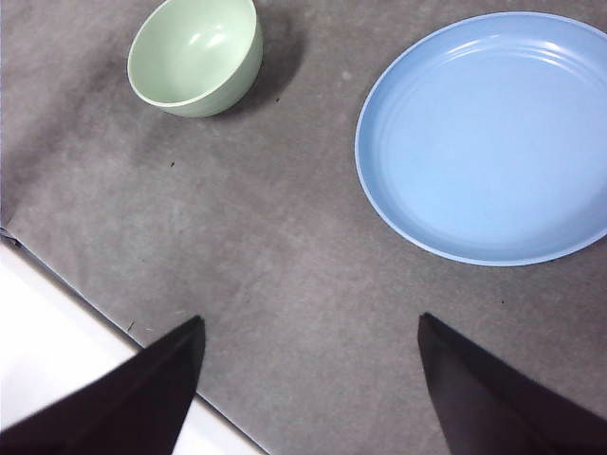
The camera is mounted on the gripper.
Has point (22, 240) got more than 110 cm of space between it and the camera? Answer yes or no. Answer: no
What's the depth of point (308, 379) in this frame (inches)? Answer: Point (308, 379) sits about 12.4 in away.
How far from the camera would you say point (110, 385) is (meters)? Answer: About 0.084 m.
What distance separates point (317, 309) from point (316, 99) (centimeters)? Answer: They're about 19.2 cm apart.
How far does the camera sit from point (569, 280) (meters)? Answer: It's roughly 0.281 m from the lens.
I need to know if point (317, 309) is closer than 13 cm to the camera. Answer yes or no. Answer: no
